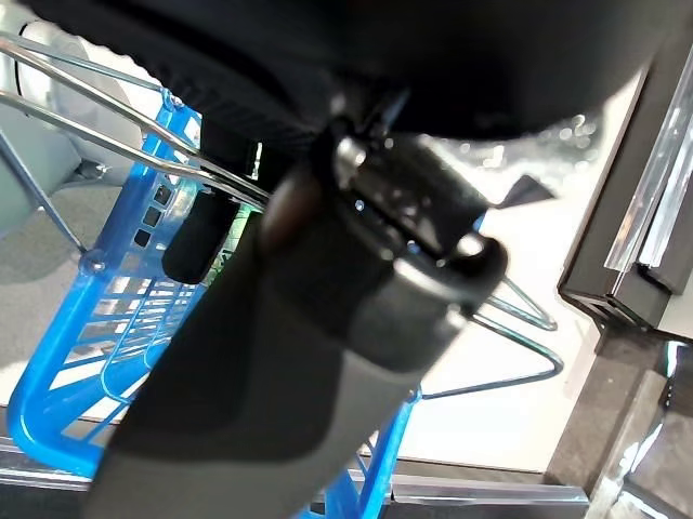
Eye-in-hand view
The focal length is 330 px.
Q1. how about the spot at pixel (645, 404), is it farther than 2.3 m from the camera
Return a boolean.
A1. false

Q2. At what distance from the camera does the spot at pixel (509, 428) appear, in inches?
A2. 41.0 in or so.

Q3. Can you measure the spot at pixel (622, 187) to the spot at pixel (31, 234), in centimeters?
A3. ~133.3 cm

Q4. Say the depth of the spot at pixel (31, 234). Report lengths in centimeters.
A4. I'd say 45.4 cm.

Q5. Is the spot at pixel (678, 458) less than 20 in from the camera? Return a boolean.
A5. false

